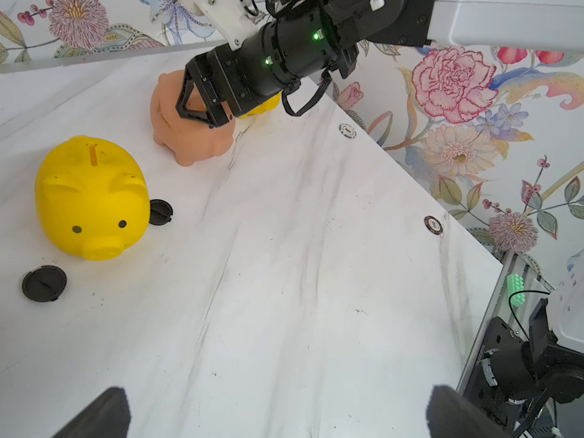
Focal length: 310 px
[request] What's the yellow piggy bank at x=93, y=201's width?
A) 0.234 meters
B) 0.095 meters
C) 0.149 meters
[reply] B
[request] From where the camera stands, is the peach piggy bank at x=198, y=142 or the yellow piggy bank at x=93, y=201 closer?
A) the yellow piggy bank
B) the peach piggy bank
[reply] A
